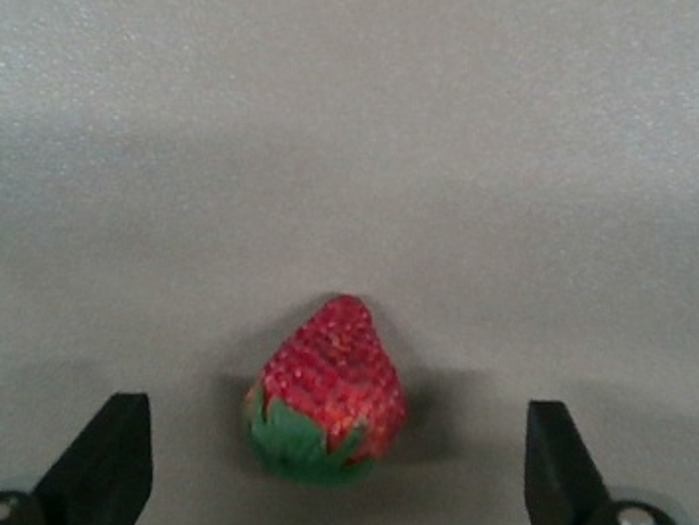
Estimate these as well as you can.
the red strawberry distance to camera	5.6 inches
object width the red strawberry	1.2 inches
